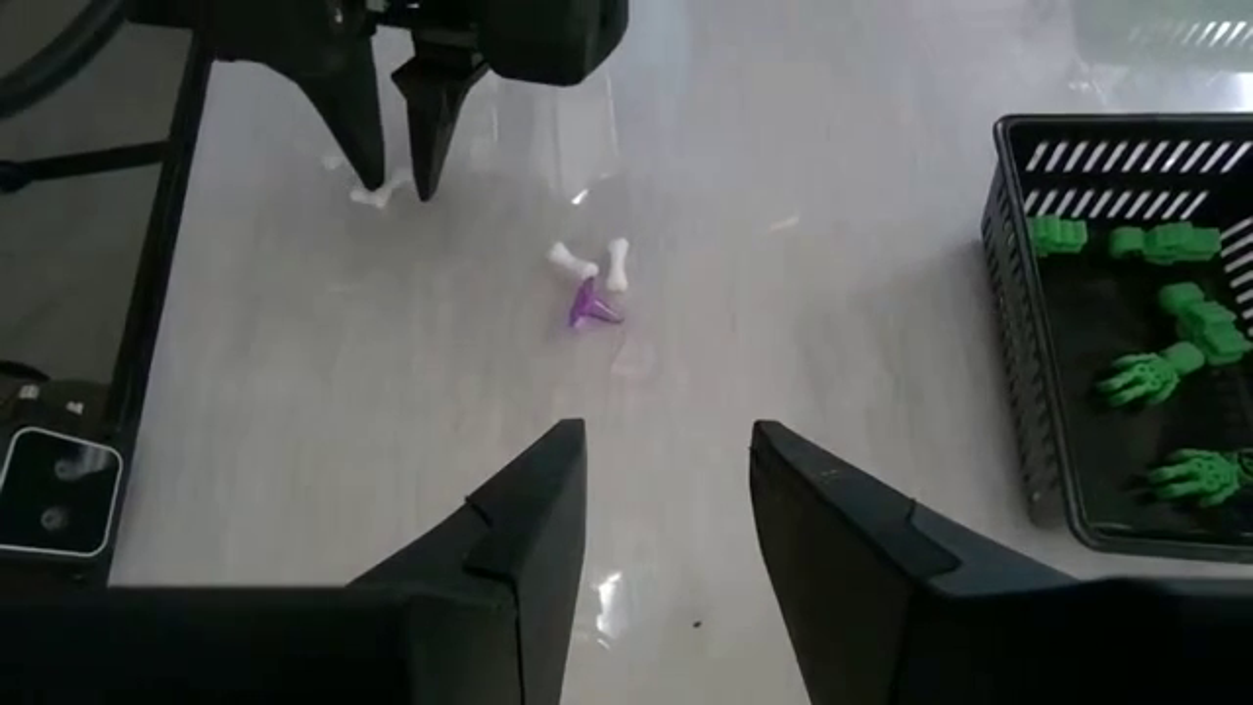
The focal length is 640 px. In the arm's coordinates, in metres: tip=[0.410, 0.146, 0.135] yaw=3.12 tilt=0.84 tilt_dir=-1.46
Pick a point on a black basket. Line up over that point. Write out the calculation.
Black basket: pixel (1107, 169)
Spot straight below the gripper: (708, 565)
Offset right in the image ≈ 0.161 m
Offset up in the image ≈ 0.137 m
Image right, in the arm's axes = (cos(yaw), sin(yaw)) = (cos(3.12), sin(3.12)) = (-1.000, 0.022)
Image up, in the arm's axes = (-sin(yaw), cos(yaw)) = (-0.022, -1.000)
Move = offset right × image right + offset up × image up = 0.161 × (-1.000, 0.022) + 0.137 × (-0.022, -1.000) = (-0.164, -0.133) m
Goal = tip + move = (0.410, 0.146) + (-0.164, -0.133) = (0.246, 0.013) m
Length of the move = √((-0.164)² + (-0.133)²) = 0.211 m
Lined up before the move (within 0.02 m)? 0.211 ≥ 0.02, so no
